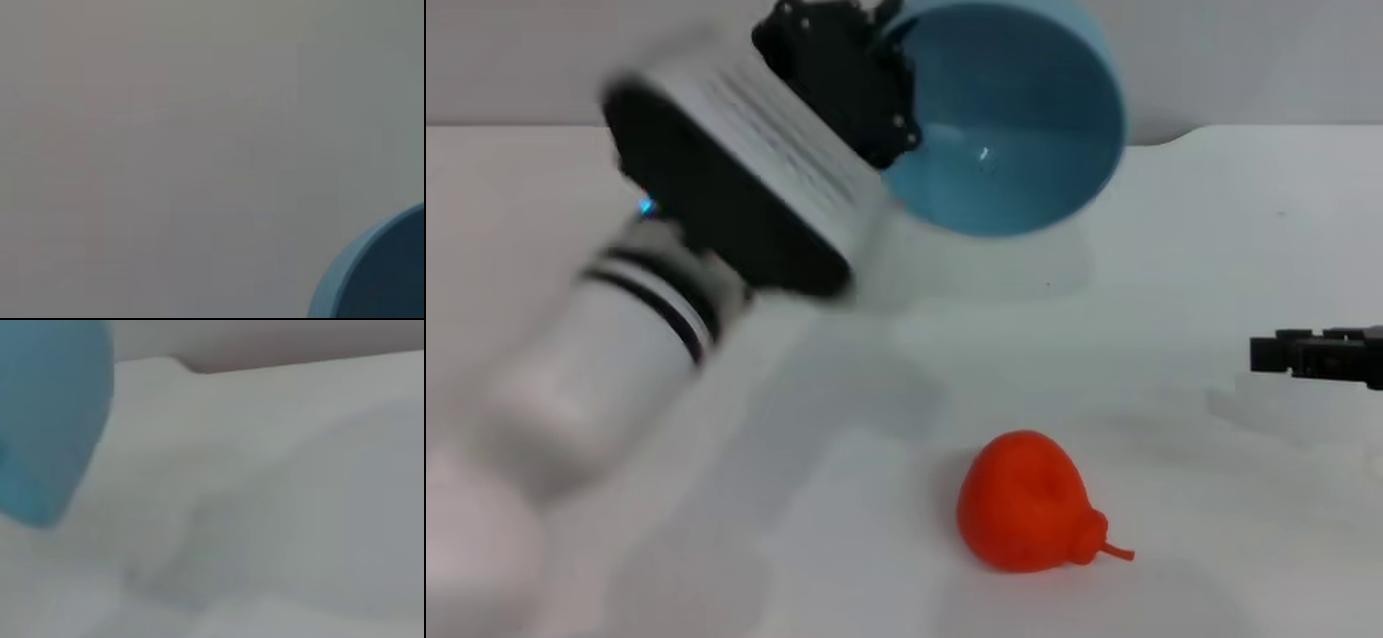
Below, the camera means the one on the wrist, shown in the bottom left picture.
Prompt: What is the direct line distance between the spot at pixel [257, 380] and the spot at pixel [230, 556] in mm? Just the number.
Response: 142

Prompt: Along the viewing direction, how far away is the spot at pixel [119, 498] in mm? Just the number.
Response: 550

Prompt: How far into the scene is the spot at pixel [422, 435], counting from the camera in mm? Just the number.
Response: 443

